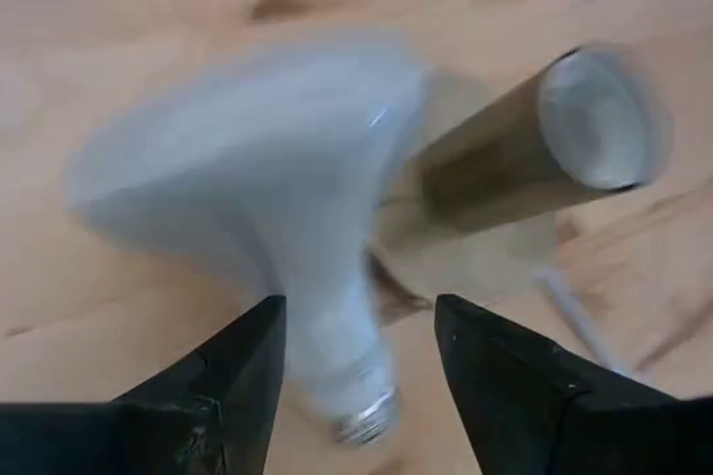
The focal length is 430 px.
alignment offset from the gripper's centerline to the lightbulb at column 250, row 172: Left 3.3 cm, up 2.9 cm
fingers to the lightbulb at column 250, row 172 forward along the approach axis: 4.1 cm
